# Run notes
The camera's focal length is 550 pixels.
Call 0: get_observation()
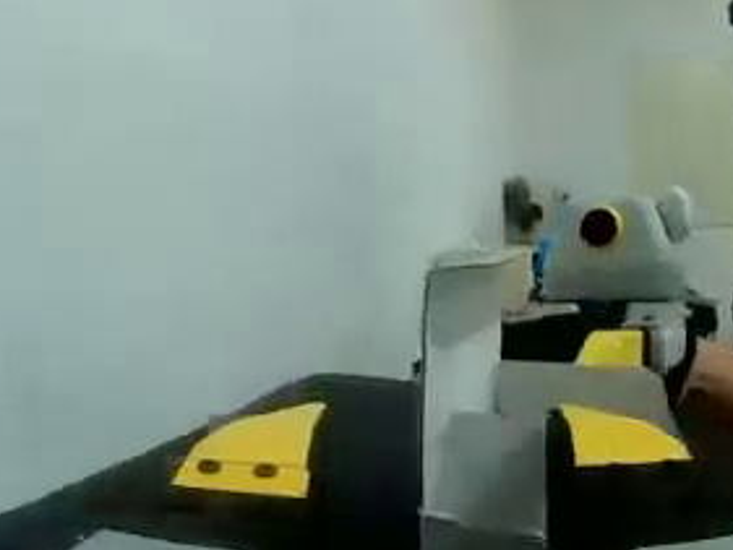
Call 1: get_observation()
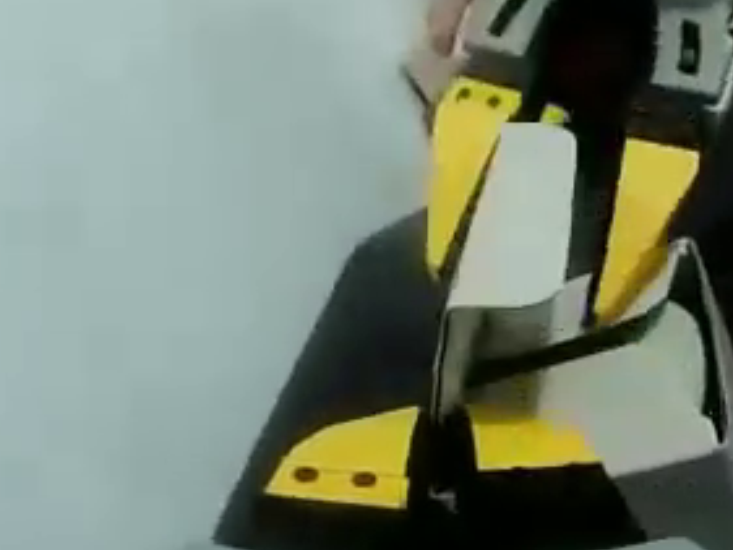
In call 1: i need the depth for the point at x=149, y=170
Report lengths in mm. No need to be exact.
562 millimeters.
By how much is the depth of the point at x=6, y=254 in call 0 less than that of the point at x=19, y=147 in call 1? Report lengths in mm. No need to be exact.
58 millimeters.
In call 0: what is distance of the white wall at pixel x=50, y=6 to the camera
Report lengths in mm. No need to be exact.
371 millimeters.
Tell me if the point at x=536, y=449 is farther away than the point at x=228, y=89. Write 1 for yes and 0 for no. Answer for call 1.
0
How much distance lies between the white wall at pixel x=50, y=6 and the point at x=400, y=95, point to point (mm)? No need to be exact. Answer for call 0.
826 millimeters.
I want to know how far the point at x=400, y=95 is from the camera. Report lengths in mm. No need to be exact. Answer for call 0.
1103 millimeters.
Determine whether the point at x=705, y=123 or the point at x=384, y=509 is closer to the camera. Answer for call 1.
The point at x=384, y=509.
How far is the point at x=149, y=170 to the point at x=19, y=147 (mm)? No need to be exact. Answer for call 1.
158 millimeters.
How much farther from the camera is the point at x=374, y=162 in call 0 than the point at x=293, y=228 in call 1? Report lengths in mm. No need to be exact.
274 millimeters.
